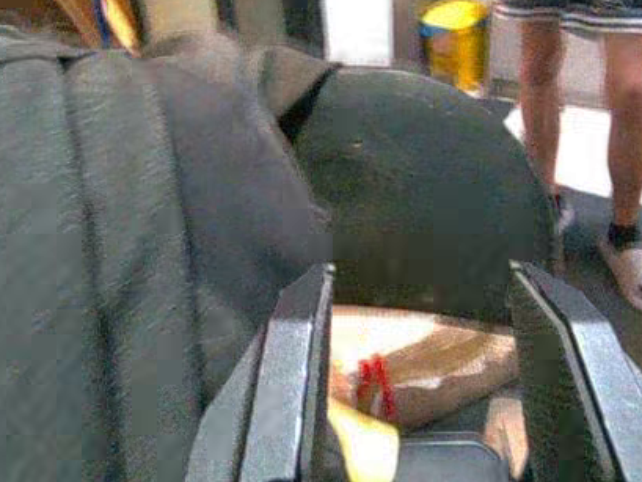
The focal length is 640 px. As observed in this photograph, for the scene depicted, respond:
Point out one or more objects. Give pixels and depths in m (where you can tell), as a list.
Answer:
- grey garment (43,241)
- beige packet (427,358): 0.946 m

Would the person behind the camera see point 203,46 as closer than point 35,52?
No

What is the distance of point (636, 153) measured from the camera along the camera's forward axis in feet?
3.537

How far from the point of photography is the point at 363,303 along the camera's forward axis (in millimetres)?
426

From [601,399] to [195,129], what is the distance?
0.145 metres

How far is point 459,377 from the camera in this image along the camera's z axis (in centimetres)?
96.3

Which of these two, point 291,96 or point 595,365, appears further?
point 291,96

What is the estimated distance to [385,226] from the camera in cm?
40.9

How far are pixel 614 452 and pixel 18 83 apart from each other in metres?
0.174

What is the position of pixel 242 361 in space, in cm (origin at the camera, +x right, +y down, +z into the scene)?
(-1.0, 1.6, 8.4)

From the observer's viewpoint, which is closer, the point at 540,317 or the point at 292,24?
the point at 540,317

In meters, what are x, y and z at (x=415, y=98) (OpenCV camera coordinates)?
(0.060, -0.091, 0.393)

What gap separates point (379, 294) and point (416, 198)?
69mm

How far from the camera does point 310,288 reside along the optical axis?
0.099m

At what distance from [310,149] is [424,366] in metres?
0.613

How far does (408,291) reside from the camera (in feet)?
1.367

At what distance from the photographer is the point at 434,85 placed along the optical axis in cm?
39.3

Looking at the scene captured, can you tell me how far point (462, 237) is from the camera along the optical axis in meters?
0.402
